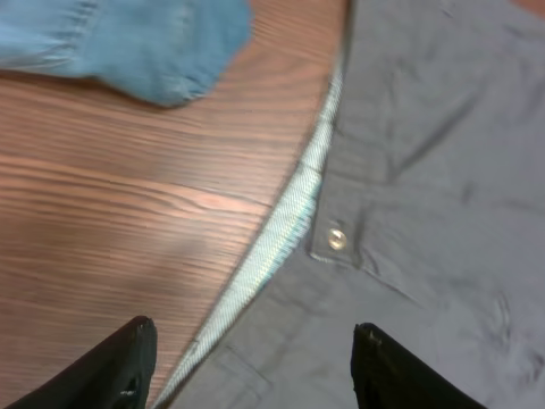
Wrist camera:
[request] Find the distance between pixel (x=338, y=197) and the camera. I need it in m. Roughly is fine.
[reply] I'd say 0.31 m.
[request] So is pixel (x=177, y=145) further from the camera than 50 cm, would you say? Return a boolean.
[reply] False
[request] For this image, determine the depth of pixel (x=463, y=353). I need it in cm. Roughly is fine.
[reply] Close to 34 cm.
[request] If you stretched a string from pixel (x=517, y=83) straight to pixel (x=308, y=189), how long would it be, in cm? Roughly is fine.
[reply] I'd say 25 cm.
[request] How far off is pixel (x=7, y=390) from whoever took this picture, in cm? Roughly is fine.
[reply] Maybe 23 cm.
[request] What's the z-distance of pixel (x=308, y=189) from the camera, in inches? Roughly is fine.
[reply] It's roughly 12 in from the lens.
